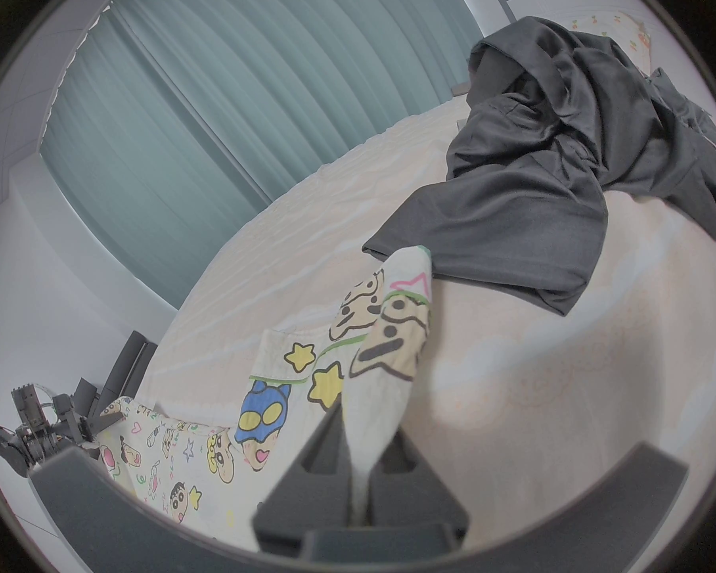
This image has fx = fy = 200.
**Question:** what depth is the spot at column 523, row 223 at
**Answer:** 8.7 centimetres

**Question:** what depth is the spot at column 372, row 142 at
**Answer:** 65.7 centimetres

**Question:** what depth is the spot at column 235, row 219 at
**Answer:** 124.4 centimetres

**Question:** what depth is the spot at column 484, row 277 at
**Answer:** 8.8 centimetres

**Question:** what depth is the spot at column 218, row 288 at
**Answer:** 45.2 centimetres

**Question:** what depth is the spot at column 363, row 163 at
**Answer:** 45.6 centimetres

